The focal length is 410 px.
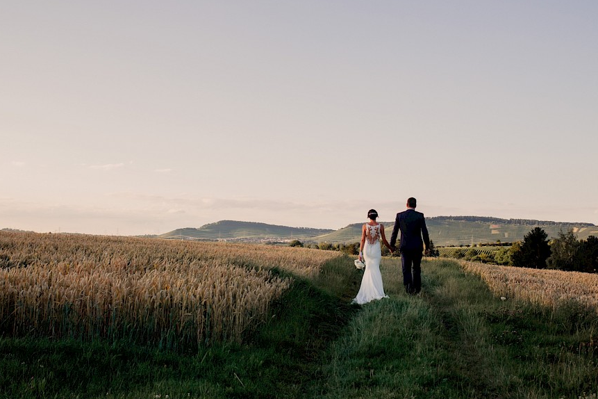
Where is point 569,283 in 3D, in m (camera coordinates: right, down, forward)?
(12.82, 3.99, 20.24)

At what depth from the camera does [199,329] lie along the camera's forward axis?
8921 millimetres

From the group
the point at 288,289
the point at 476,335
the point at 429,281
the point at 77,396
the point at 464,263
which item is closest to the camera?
the point at 77,396

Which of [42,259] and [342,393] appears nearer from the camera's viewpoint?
[342,393]

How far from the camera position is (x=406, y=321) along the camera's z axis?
10776mm

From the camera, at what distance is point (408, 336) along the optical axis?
9.76 meters

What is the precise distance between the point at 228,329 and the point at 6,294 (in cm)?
465

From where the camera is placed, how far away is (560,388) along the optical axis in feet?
23.8

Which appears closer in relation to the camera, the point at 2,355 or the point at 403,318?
the point at 2,355

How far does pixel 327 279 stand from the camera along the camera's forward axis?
20.1 m

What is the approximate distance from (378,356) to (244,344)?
2878mm

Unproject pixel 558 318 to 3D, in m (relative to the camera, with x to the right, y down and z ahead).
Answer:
(7.20, 3.30, 11.82)

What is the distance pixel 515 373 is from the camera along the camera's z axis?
26.3 ft

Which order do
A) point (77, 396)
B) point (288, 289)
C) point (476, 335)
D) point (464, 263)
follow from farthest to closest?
point (464, 263) > point (288, 289) > point (476, 335) > point (77, 396)

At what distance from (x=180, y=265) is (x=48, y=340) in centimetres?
709

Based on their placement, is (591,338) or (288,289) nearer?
(591,338)

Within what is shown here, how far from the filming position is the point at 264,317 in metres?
10.6

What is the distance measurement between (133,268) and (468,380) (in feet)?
33.6

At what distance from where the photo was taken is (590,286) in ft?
63.4

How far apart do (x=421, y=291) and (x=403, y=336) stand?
9244 mm

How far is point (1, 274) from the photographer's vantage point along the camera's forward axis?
9.39 metres

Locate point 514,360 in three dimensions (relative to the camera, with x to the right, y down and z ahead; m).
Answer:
(4.42, 3.31, 8.72)

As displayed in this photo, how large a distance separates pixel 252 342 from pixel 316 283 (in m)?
8.57
